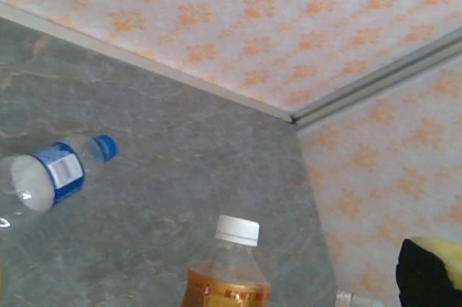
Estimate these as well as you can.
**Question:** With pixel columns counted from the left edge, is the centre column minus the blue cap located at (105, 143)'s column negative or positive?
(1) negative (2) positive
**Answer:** (2)

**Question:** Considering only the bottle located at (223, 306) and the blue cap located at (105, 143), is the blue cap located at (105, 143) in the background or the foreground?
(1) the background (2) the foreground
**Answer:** (1)

